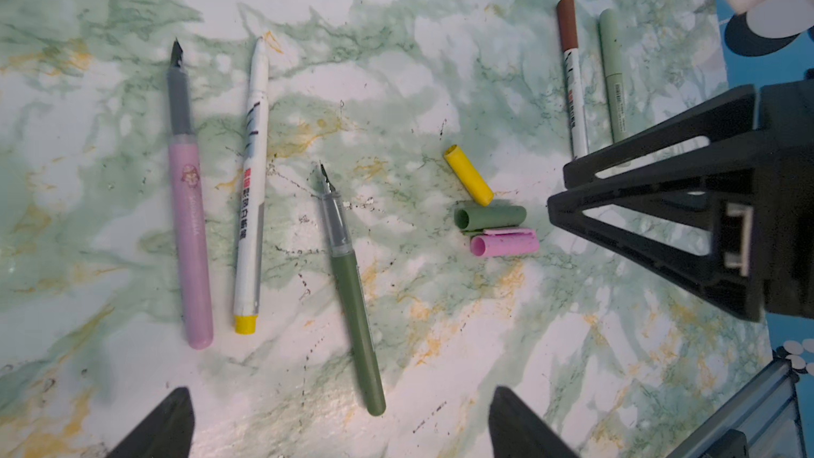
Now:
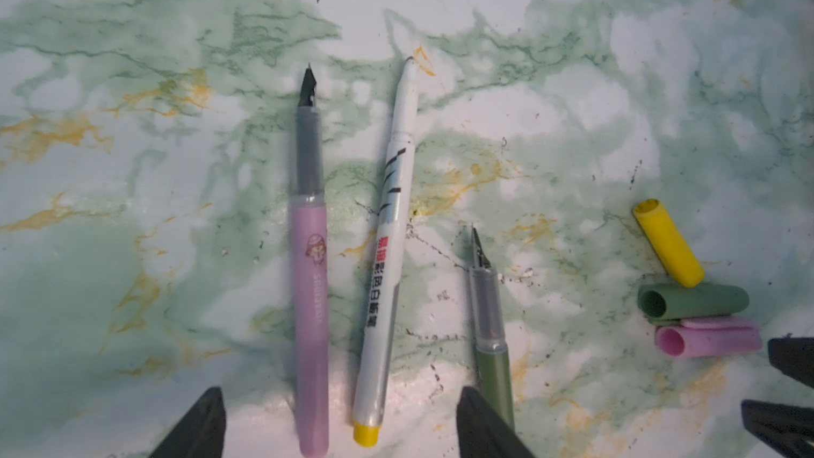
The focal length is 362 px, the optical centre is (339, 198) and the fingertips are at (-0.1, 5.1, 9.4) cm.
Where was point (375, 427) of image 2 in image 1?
[251, 316]
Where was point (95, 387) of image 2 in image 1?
out of view
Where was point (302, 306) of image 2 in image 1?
[181, 223]
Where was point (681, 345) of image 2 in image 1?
[483, 247]
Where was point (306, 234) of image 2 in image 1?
[181, 164]
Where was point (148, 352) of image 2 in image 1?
[41, 273]
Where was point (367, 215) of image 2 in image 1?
[235, 157]
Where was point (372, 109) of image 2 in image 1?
[233, 76]
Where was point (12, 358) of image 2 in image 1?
out of view
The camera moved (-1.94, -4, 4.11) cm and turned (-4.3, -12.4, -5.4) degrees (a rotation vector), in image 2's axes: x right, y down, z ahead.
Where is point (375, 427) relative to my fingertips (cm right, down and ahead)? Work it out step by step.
Match in image 1: (251, 316)
Lens distortion: small
Without the rotation = (251, 316) rotated by (4.3, 12.4, 5.4) degrees = (323, 279)
Disparity in y = 279 - 427 = -148 px
Pixels from centre = 279 - 198 = 81 px
Depth = (focal length · move down - pixels from centre · move ahead) / disparity = (362 · (-4) - 81 · 4.11) / (-148) = (-1448 - 332.91) / (-148) = -1780.91 / (-148) = 12.0 cm
Right of the camera ≈ 1.2 cm
Down from the camera ≈ 7.1 cm
From the fingertips = (right, down, depth) - fingertips = (1.2, 7.1, 12.0) - (-0.1, 5.1, 9.4) = (1.3, 2.0, 2.6) cm
Between the fingers? no
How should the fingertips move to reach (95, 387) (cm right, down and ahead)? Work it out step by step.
Match in image 1: out of view, so can't triangulate
Estimated depth ≈ 11.0 cm
Right of the camera ≈ -7.4 cm
Down from the camera ≈ 5.4 cm
From the fingertips = (right, down, depth) - fingertips = (-7.4, 5.4, 11.0) - (-0.1, 5.1, 9.4) = (-7.3, 0.3, 1.6) cm
Between the fingers? no
